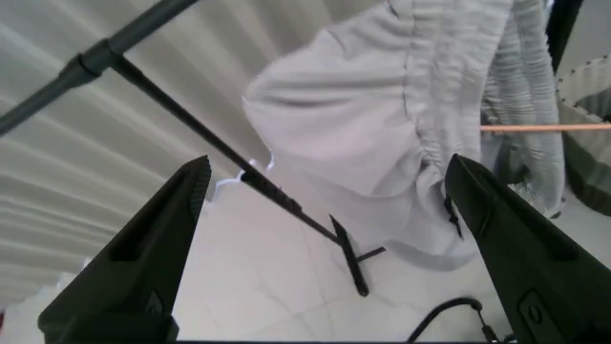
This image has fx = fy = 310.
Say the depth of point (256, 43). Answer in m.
1.14 meters
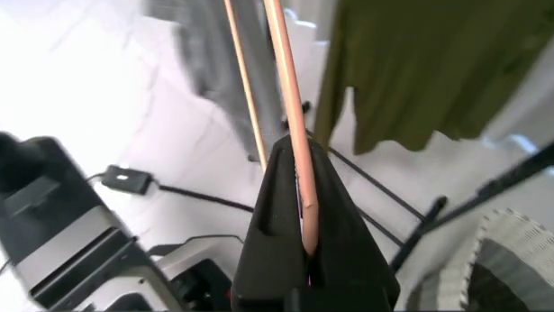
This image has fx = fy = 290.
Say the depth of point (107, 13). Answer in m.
1.84 meters
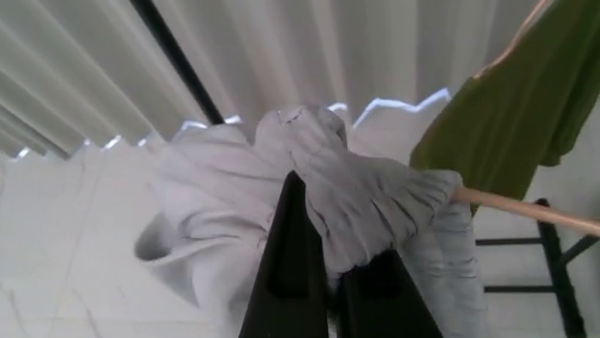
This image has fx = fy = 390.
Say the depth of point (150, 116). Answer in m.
1.54 meters
